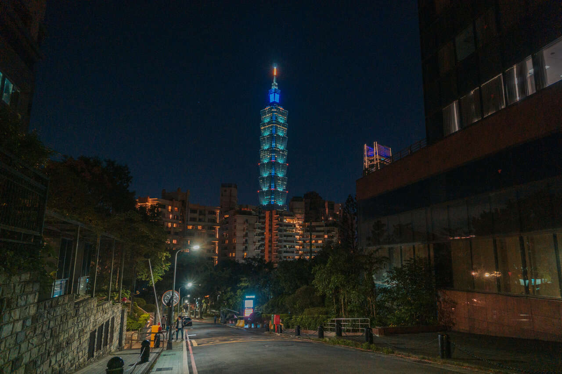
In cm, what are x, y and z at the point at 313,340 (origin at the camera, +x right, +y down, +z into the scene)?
(204, 957, 2241)

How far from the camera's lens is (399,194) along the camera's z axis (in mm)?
26453

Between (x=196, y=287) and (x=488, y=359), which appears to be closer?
(x=488, y=359)

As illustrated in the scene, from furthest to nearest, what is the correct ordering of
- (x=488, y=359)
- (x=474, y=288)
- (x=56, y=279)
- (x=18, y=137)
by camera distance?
(x=474, y=288) > (x=56, y=279) > (x=488, y=359) > (x=18, y=137)

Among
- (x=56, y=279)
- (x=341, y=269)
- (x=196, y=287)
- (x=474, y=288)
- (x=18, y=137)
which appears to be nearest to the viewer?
(x=18, y=137)

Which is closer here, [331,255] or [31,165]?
[31,165]

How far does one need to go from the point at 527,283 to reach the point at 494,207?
12.9 feet

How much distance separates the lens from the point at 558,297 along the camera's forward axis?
49.3 ft

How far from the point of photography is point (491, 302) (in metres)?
18.2

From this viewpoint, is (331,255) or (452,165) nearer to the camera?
(452,165)

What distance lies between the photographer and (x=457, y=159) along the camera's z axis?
69.1 feet

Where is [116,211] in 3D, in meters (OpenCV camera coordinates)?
(-15.47, 2.35, 33.75)

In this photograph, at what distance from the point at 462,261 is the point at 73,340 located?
758 inches

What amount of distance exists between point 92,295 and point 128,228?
10.5 m

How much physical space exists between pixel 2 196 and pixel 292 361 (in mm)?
10586

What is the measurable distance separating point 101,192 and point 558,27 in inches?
1318

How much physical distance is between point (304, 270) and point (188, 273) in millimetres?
35638

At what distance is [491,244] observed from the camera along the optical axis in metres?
18.8

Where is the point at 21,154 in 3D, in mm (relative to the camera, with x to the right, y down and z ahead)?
(-5694, -703, 7863)

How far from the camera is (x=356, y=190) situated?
32.3 meters

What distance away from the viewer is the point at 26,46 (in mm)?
24969

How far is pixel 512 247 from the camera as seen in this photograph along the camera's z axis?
57.7 feet

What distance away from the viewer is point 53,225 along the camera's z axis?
12.4 metres
